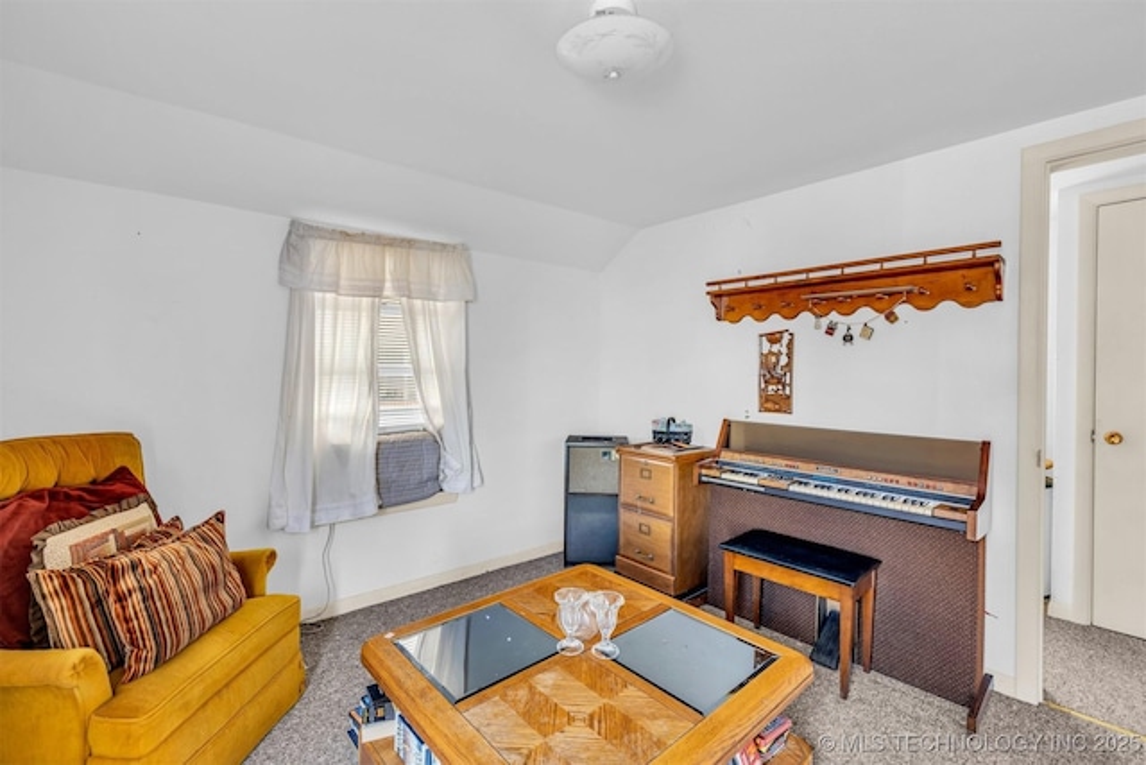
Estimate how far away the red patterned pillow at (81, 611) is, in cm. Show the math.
Edges: (83, 563), (109, 672)
True span ≈ 32.2 cm
Span in pixels = √((109 - 83)² + (672 - 563)²) = 112 px
Focal length ≈ 530 px
Distance from the camera = focal length × true span / span in pixels = 530 × 32.2 / 112 = 152.4 cm
